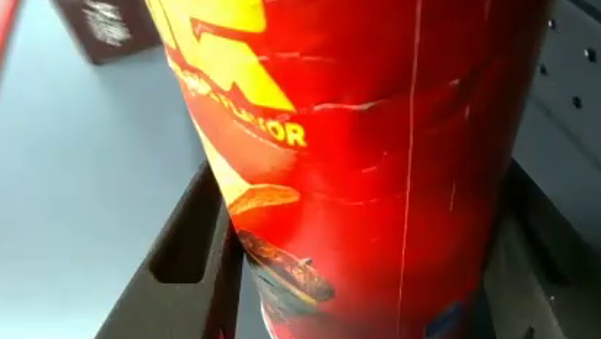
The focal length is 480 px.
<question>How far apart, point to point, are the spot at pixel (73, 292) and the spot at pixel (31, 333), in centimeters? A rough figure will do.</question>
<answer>They're about 2cm apart.</answer>
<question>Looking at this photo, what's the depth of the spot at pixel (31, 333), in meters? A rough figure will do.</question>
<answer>Roughly 0.21m from the viewpoint.</answer>
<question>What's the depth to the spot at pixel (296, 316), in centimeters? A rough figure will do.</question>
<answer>About 11cm from the camera.</answer>
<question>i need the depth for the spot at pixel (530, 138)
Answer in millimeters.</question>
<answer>207mm.</answer>
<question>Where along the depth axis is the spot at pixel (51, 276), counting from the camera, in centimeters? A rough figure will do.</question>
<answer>The camera is 23cm from the spot at pixel (51, 276).</answer>
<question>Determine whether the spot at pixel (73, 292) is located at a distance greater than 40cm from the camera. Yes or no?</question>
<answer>no</answer>
